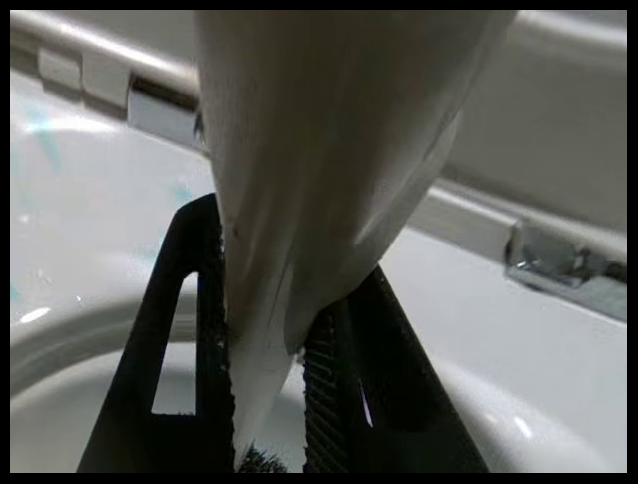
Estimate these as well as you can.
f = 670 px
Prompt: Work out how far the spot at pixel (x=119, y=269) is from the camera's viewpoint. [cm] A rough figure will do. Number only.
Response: 25

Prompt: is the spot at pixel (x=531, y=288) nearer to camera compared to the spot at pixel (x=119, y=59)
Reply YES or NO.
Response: NO

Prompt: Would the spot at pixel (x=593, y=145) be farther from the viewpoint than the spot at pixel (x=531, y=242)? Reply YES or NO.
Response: NO

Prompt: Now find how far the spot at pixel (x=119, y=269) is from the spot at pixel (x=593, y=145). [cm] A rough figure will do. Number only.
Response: 17

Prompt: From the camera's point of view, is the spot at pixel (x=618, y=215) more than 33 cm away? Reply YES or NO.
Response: NO

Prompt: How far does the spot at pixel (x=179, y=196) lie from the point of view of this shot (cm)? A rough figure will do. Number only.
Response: 27

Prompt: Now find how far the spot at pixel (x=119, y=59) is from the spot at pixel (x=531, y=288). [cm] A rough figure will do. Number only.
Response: 19

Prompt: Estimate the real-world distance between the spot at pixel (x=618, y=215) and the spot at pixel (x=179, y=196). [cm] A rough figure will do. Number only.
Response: 16

